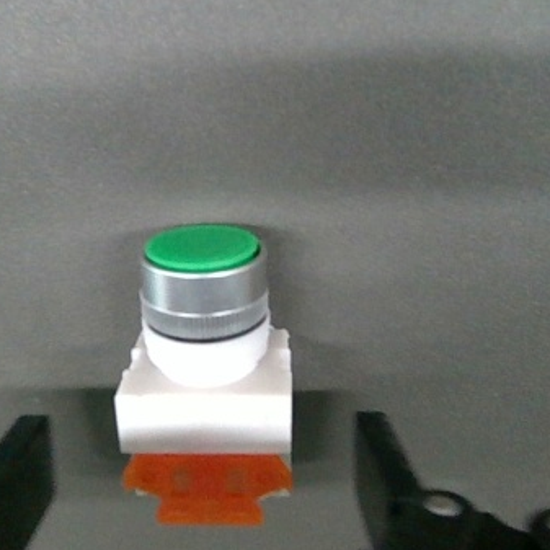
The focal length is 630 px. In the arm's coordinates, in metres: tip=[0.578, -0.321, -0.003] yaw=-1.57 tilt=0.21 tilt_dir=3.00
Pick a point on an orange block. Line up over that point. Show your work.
Orange block: pixel (201, 488)
Going straight down, the gripper lands at: (205, 464)
Gap right in the image: about 0.001 m
Gap up in the image: about 0.012 m (measured parallel to the ground, though from here the point appears below the landing spot)
Image right, in the arm's axes = (cos(yaw), sin(yaw)) = (cos(-1.57), sin(-1.57)) = (0.001, -1.000)
Image up, in the arm's axes = (-sin(yaw), cos(yaw)) = (1.000, 0.001)
Move = gap right * image right + gap up * image up = 0.001 * (0.001, -1.000) + 0.012 * (1.000, 0.001) = (0.012, -0.001) m
Target = tip + move = (0.578, -0.321) + (0.012, -0.001) = (0.590, -0.322) m
Distance to move = sqrt(0.012^2 + (-0.001)^2) = 0.012 m
Lined up before the move (within 0.02 m)? 0.012 < 0.02, so yes
